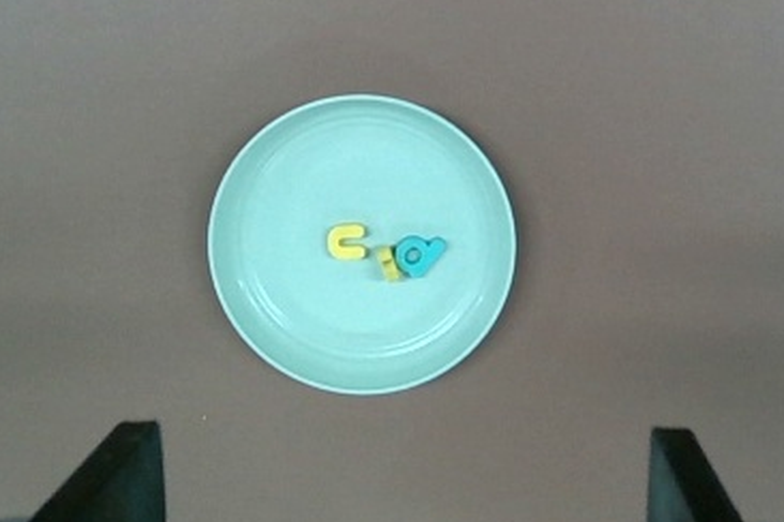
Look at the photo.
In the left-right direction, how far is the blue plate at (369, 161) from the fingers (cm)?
5.1cm to the left.
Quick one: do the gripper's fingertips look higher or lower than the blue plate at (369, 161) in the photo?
Lower.
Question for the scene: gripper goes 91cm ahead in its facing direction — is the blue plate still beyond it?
No.
